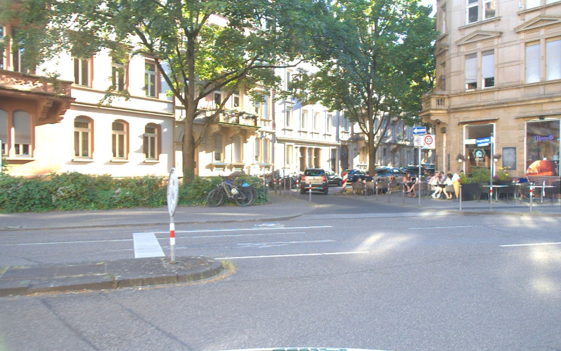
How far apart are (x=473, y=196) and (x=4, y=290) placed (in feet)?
70.3

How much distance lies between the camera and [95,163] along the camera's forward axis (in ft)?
88.2

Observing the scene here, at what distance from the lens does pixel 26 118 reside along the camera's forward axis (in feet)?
77.5

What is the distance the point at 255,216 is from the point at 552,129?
20.8 metres

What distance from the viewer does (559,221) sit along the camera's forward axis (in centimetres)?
1483

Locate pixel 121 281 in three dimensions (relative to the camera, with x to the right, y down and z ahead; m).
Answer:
(-2.08, 1.32, 5.98)

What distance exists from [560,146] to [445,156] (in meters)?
7.38

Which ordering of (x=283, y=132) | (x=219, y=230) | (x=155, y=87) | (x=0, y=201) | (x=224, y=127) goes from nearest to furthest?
(x=219, y=230) < (x=0, y=201) < (x=155, y=87) < (x=224, y=127) < (x=283, y=132)

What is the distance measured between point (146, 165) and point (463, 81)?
64.9 ft

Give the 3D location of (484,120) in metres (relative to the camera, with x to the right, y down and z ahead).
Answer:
(11.08, -2.74, 26.18)

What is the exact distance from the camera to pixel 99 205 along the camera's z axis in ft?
57.2

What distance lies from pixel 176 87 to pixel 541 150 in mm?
21413

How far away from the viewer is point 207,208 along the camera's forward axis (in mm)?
18109

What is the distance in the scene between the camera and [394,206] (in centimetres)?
2082

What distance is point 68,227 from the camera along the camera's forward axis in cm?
1343

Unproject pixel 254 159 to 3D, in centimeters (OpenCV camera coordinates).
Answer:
(-256, -101, 3902)

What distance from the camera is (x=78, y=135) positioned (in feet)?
87.6

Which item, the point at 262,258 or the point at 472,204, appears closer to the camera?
the point at 262,258

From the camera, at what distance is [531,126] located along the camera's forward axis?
26.1m

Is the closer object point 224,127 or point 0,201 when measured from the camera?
point 0,201

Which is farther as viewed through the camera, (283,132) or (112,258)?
(283,132)

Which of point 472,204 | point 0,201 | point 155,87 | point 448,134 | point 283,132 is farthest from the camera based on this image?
point 283,132

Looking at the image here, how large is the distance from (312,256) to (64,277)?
3.90 m
